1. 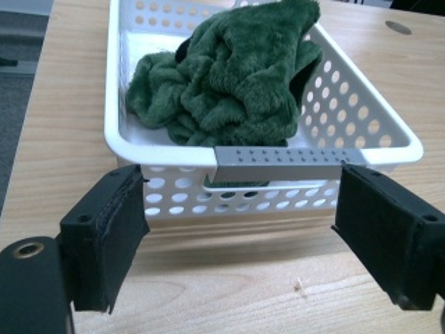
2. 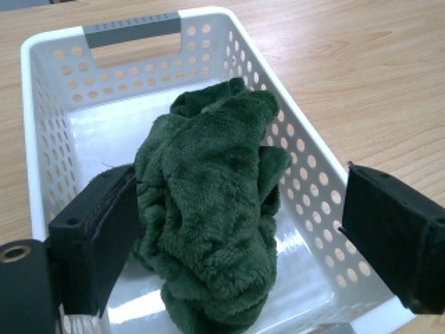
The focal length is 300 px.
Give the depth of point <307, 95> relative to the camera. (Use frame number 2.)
32.4 cm
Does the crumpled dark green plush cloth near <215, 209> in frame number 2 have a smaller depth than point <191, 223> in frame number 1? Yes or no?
yes
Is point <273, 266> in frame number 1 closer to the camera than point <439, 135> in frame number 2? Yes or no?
yes
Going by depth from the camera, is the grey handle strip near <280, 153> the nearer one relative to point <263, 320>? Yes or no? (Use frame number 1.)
yes
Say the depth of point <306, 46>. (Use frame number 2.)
36.8 cm
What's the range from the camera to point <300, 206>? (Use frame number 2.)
22.9 cm
